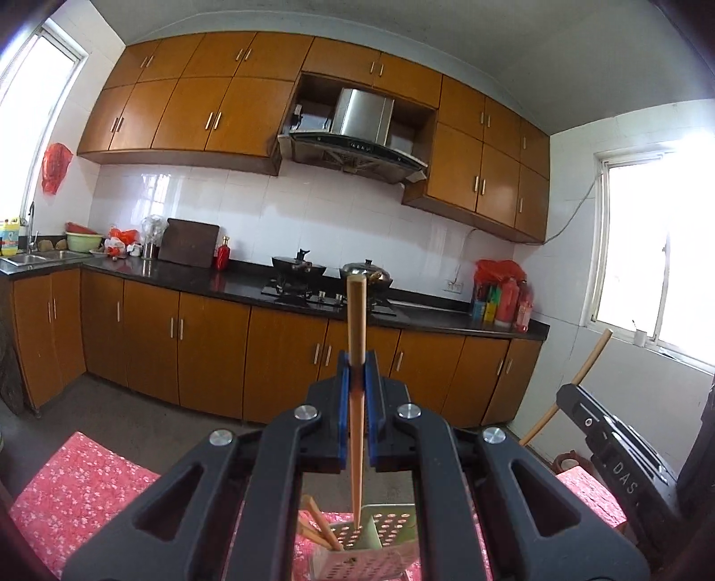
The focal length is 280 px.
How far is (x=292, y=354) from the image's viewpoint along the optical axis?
4.353 ft

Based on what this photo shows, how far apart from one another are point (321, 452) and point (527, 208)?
220.3 centimetres

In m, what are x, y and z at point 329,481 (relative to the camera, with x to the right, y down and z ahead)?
(-0.133, 0.923, 1.106)

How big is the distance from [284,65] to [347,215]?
3.753 feet

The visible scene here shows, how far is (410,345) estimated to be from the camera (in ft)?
4.748

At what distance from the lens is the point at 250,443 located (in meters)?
0.068

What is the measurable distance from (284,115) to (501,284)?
1861 millimetres

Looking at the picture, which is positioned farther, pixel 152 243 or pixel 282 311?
pixel 152 243

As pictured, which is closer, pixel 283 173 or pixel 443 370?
pixel 443 370

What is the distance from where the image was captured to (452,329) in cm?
148.2

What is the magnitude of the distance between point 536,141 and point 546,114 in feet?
1.029

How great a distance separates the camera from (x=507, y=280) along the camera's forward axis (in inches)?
71.26

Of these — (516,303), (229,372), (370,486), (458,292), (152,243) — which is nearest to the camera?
(370,486)

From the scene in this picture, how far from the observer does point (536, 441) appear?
1.474 meters

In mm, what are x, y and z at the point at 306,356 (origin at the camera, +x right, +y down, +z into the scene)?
(-254, 326, 1343)

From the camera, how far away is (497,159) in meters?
1.606

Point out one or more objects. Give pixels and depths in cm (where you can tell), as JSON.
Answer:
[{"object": "range hood", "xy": [358, 134]}, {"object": "red flowered cloth", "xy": [81, 478]}, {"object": "wooden chopstick", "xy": [356, 322], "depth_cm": 10.1}, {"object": "pale green perforated utensil holder", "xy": [389, 532]}]

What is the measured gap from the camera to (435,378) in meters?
1.520
